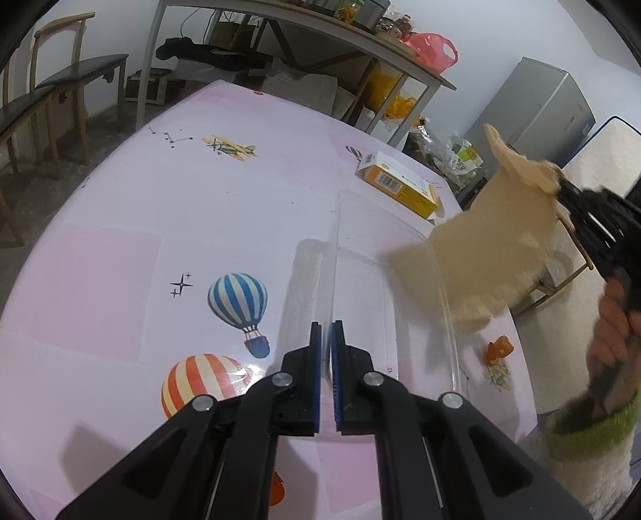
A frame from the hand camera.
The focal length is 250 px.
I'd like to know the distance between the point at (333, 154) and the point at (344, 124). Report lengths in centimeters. 19.8 centimeters
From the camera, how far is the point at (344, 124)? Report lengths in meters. 0.509 meters
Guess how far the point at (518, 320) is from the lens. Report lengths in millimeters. 1229 millimeters
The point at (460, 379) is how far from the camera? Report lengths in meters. 0.199 meters
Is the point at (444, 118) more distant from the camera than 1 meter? Yes
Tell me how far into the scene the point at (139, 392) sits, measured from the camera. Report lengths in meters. 0.099 meters
